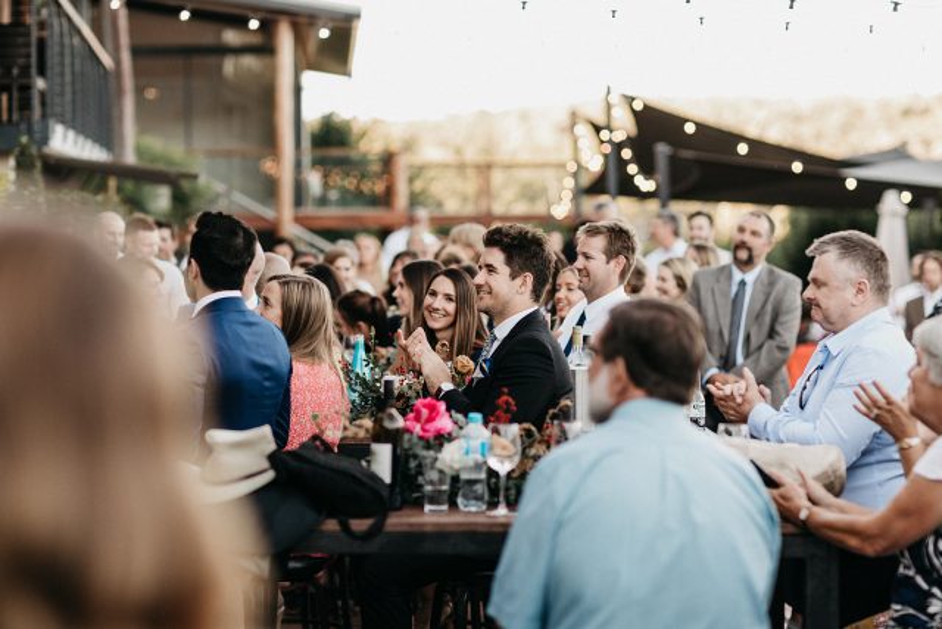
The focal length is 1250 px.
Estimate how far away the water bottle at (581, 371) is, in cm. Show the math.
Edge pixels: (579, 326), (580, 425)
True size: about 33.2 cm
Size in the image = sqrt((580 - 579)^2 + (425 - 326)^2) = 99 px
Depth = focal length * true size / size in the image = 1250 * 33.2 / 99 = 419.2 cm
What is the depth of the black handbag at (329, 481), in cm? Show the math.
Edge pixels: (276, 449), (383, 527)
True size: about 35.7 cm
Size in the image = sqrt((383 - 276)^2 + (527 - 449)^2) = 132 px
Depth = focal length * true size / size in the image = 1250 * 35.7 / 132 = 338.1 cm
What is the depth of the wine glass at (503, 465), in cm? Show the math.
Edge pixels: (503, 423), (503, 514)
True size: about 25.5 cm
Size in the image = 514 - 423 = 91 px
Depth = focal length * true size / size in the image = 1250 * 25.5 / 91 = 350.3 cm
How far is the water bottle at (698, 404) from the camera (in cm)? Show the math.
Edge pixels: (700, 381), (701, 428)
True size: about 16.2 cm
Size in the image = sqrt((701 - 700)^2 + (428 - 381)^2) = 47 px
Depth = focal length * true size / size in the image = 1250 * 16.2 / 47 = 430.9 cm
